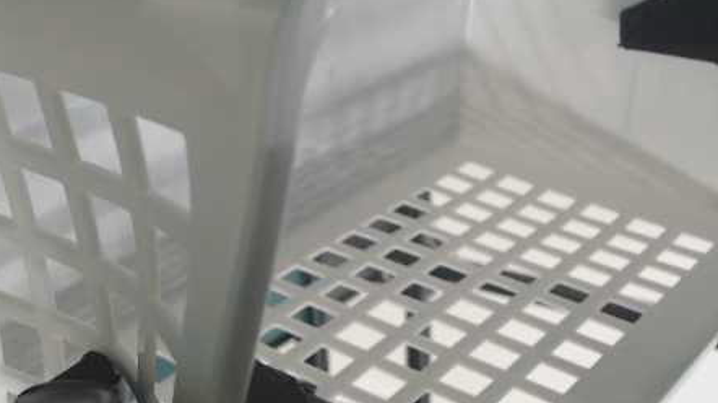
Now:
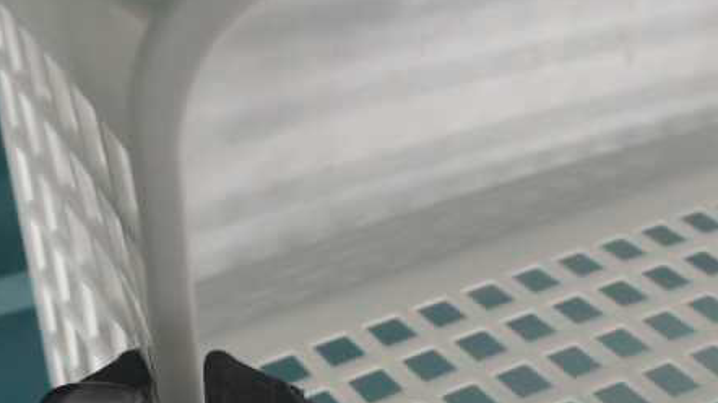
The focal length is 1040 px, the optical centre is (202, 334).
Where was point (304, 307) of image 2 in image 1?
out of view
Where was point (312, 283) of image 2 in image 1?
out of view
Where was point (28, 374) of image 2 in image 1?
out of view
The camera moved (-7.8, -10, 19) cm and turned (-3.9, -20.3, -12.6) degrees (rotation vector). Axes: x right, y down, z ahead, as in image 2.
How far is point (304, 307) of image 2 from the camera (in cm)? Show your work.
In image 1: out of view, so can't triangulate
Depth by eye ≈ 26.8 cm
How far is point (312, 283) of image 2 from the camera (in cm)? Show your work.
In image 1: out of view, so can't triangulate
Depth by eye ≈ 26.8 cm
